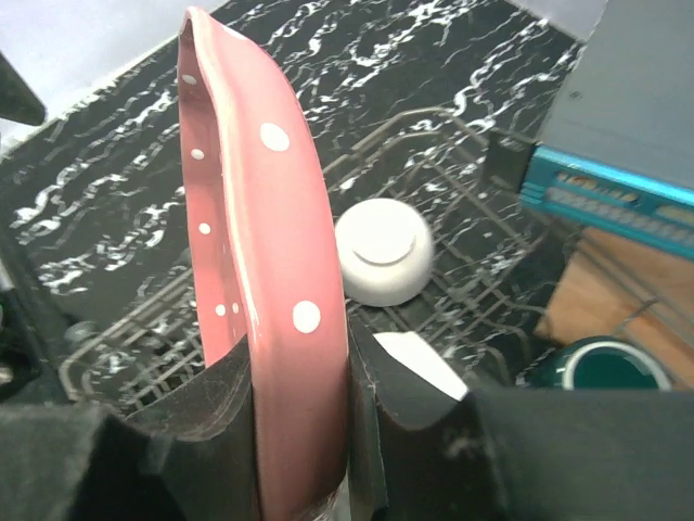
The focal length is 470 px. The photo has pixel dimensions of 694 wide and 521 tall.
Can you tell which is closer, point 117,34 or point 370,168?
point 370,168

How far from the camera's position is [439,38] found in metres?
0.612

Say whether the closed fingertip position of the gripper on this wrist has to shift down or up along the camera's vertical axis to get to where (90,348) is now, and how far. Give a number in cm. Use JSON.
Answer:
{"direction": "down", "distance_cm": 7.8}

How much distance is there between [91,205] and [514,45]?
0.573 metres

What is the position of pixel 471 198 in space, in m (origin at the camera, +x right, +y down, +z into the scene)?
(0.131, -0.066, 0.513)

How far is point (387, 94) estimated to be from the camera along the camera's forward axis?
1.930ft

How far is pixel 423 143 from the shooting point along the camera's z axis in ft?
1.807

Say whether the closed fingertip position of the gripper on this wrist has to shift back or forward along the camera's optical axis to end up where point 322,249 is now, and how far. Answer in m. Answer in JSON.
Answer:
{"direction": "back", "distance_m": 0.047}

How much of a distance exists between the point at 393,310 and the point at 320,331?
0.377 m

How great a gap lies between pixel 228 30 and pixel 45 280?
57.1cm

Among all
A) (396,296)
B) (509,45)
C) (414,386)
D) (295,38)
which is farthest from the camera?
(295,38)

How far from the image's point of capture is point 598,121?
187 mm

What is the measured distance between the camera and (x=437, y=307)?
46.0cm

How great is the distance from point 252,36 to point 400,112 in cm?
26.9

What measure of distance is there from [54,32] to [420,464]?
791 mm

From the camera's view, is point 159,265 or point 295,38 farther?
point 295,38

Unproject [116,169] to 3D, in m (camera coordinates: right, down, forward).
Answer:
(-0.313, -0.123, 0.616)

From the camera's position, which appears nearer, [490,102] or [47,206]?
[490,102]

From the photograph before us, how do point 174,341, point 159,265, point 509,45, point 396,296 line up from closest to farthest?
point 396,296 < point 174,341 < point 159,265 < point 509,45

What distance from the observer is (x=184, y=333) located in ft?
1.631

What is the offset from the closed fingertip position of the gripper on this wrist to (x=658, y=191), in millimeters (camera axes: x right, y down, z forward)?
(135, -48, 44)

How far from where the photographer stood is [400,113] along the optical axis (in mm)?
561

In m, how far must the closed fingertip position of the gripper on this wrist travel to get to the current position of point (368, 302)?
0.327

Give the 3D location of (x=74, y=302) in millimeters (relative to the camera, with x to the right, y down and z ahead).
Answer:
(-329, 50, 541)

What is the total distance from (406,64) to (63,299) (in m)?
0.516

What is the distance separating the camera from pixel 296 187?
0.102m

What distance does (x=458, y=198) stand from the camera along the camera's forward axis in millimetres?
513
